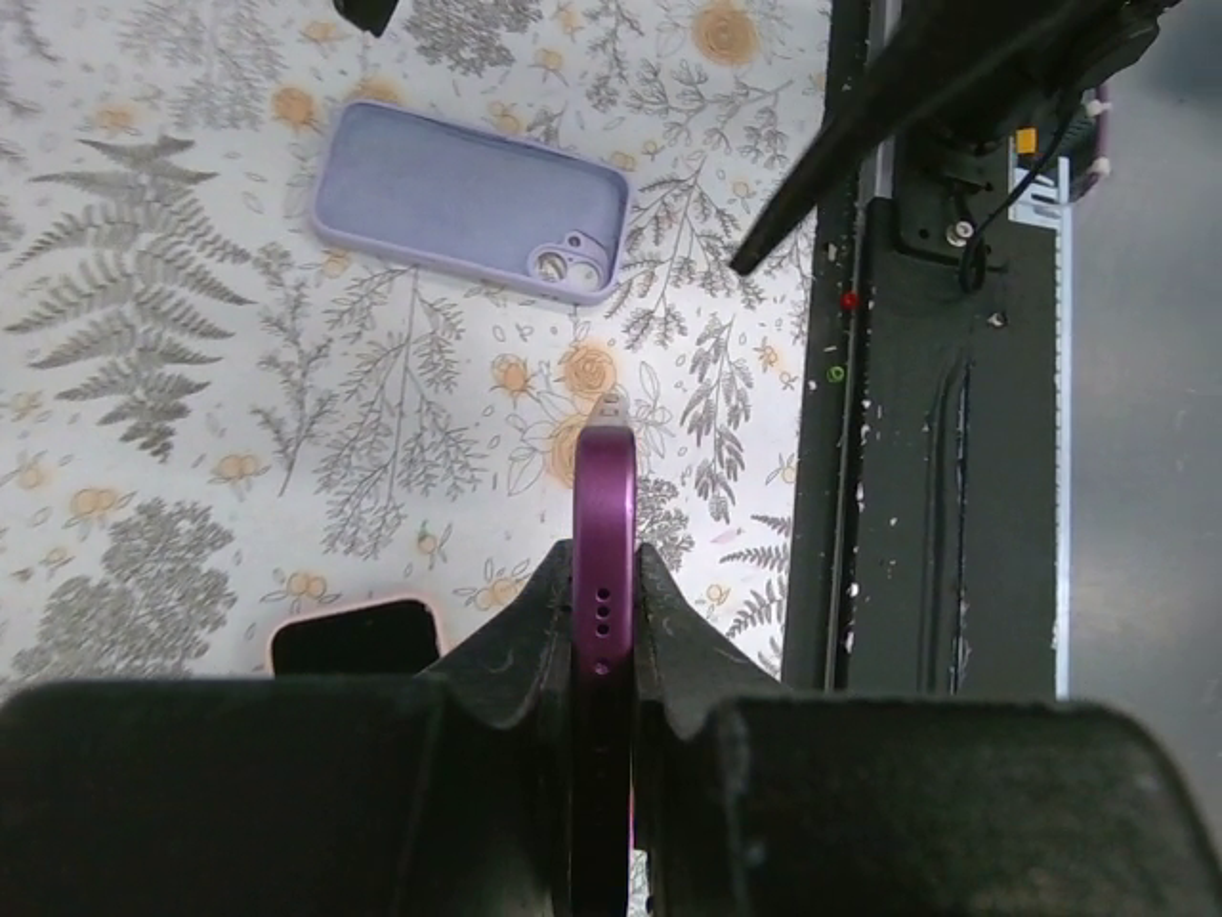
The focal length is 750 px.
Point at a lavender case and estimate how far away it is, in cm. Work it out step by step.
Pixel: (520, 214)
Opposite edges: (323, 165), (621, 240)
Span in the image = sqrt((621 - 323)^2 + (240 - 165)^2) = 307 px
Physical span ≈ 15.1 cm
Distance = focal length * physical span / span in the image = 750 * 15.1 / 307 = 36.9 cm
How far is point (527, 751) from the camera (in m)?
0.061
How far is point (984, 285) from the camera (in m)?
0.424
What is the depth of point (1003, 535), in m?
0.400
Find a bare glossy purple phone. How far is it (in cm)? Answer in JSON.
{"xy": [604, 482], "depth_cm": 9.4}
